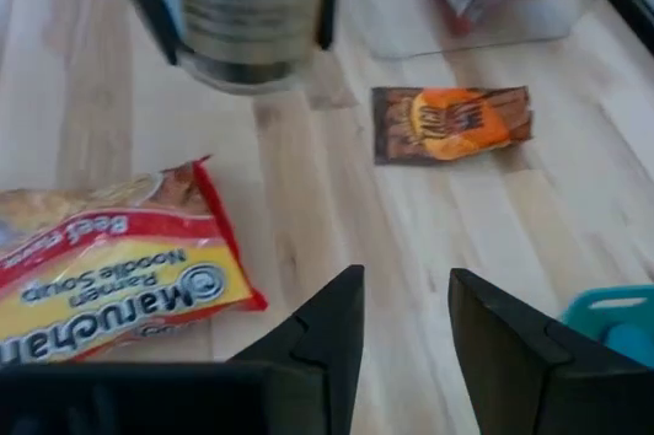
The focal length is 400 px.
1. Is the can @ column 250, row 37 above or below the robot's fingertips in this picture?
Above.
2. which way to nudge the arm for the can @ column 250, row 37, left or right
Left.
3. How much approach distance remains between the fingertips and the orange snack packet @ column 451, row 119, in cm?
23.1 centimeters.
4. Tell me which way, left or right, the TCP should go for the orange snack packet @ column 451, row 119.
Right.
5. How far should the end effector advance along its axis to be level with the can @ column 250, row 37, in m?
0.060 meters.
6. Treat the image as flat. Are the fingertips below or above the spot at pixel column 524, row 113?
Below.
